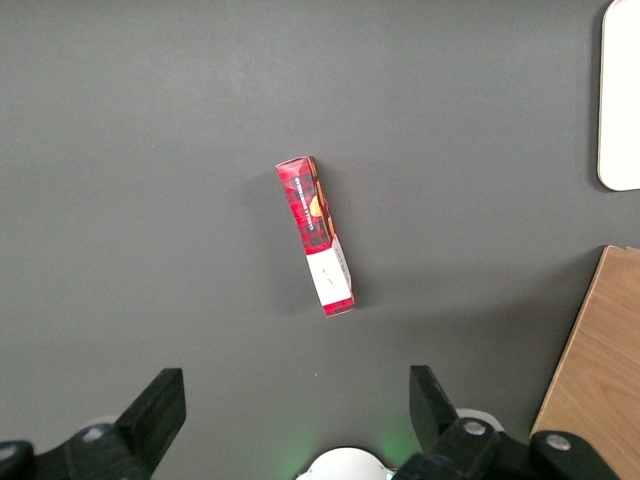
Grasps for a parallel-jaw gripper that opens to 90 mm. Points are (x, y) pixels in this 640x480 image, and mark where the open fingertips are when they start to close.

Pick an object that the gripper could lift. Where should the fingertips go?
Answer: [[296, 243], [336, 230]]

